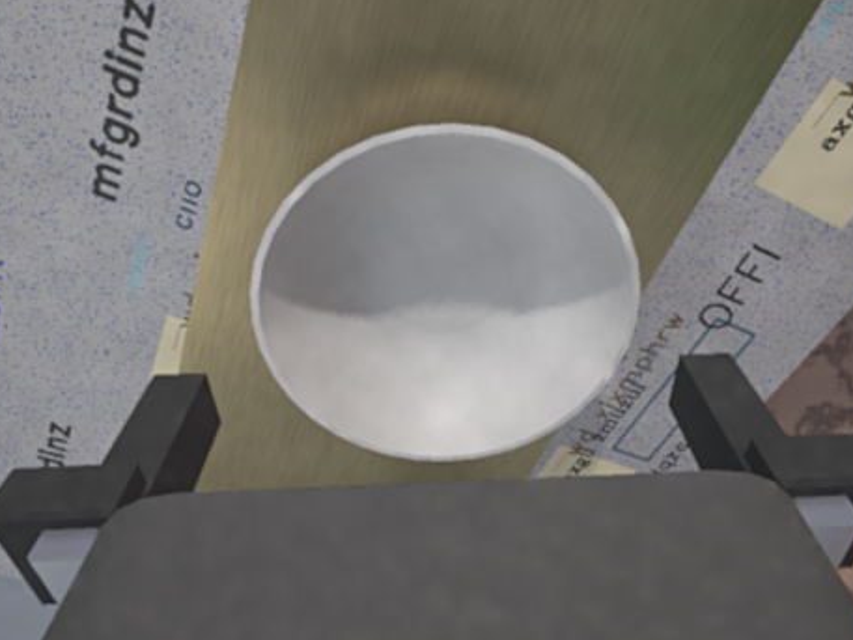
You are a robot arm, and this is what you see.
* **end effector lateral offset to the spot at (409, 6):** Left: 1 centimeter.
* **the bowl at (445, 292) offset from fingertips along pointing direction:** 14 centimeters.
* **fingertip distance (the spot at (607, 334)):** 14 centimeters.
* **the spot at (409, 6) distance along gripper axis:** 14 centimeters.
